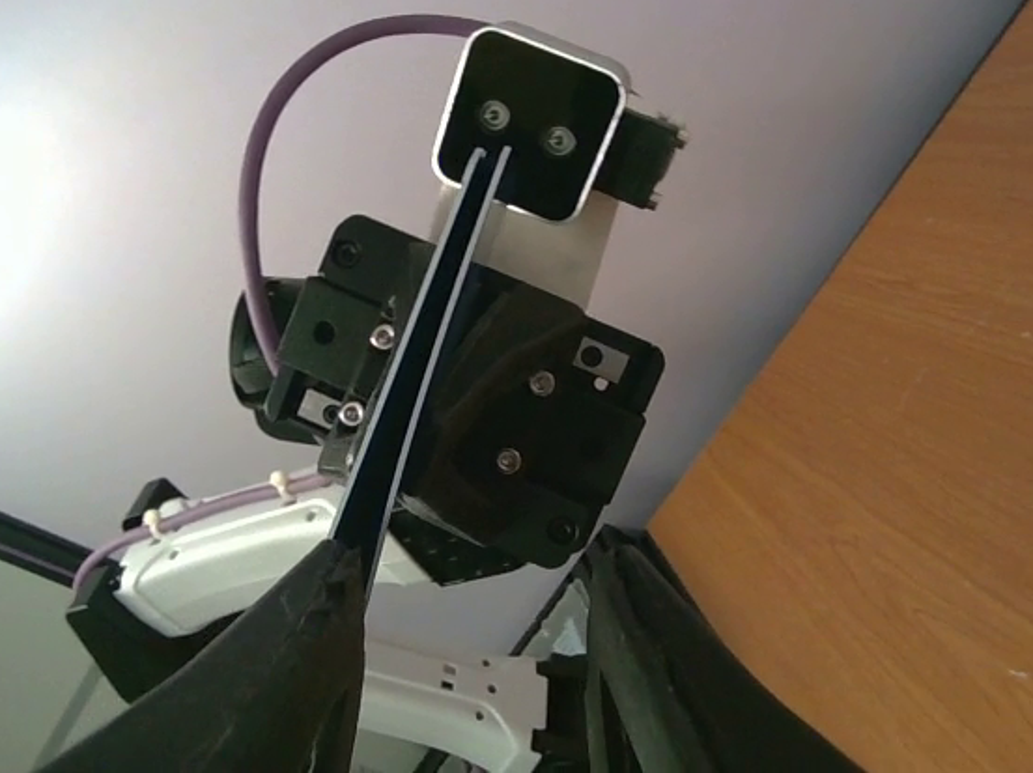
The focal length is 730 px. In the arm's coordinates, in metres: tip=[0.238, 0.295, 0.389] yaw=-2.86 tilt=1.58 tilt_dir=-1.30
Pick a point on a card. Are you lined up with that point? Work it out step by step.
Card: pixel (424, 370)
Spot straight below the gripper: right of the image
Gap right in the image: about -0.004 m
Gap up in the image: about 0.045 m
Image right, in the arm's axes = (cos(yaw), sin(yaw)) = (cos(-2.86), sin(-2.86)) = (-0.961, -0.278)
Image up, in the arm's axes = (-sin(yaw), cos(yaw)) = (0.278, -0.961)
Move = gap right * image right + gap up * image up = -0.004 * (-0.961, -0.278) + 0.045 * (0.278, -0.961) = (0.016, -0.042) m
New position = tip + move = (0.238, 0.295) + (0.016, -0.042) = (0.254, 0.253) m
Distance to move = sqrt(0.016^2 + (-0.042)^2) = 0.045 m
Lined up (within 0.02 m)? 0.045 >= 0.02, so no
